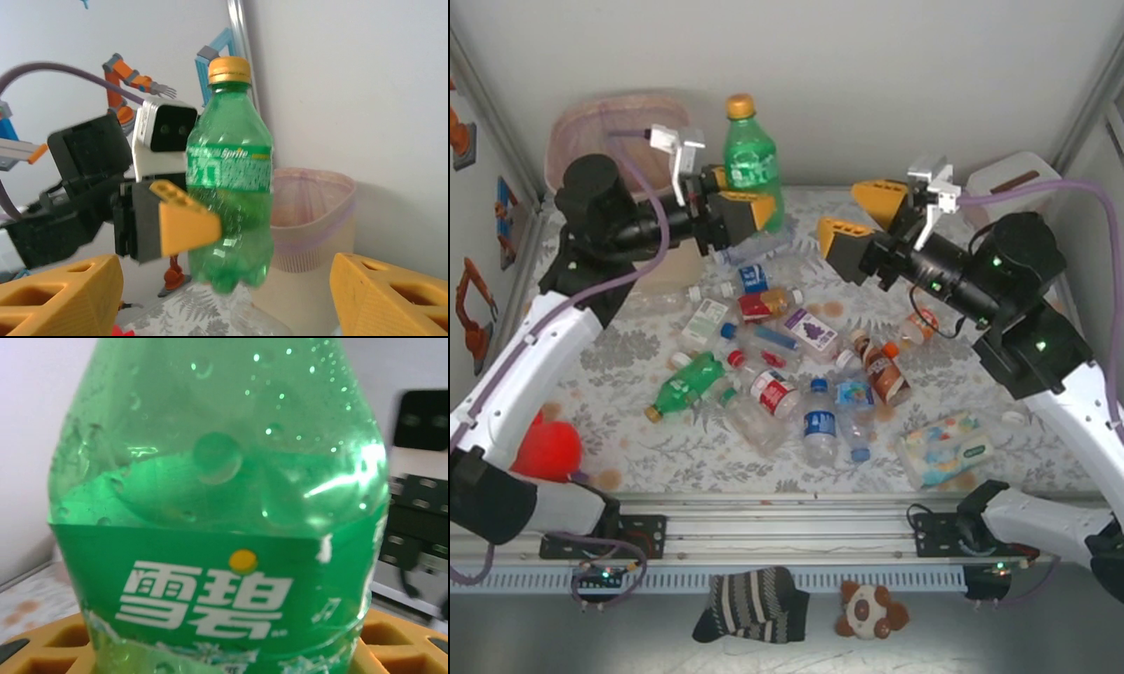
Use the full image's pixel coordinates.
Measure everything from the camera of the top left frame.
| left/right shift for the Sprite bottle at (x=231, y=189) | Right: 4 mm. |
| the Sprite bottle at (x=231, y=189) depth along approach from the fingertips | 84 mm. |
